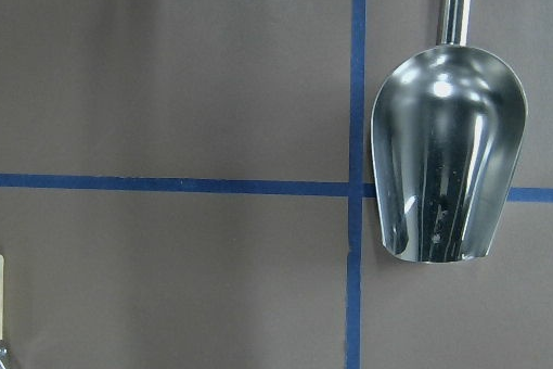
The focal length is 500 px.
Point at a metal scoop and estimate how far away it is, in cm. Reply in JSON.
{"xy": [446, 153], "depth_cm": 32.7}
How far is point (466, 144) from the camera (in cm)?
32.5
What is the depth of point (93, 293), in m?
0.370
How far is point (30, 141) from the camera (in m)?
0.380
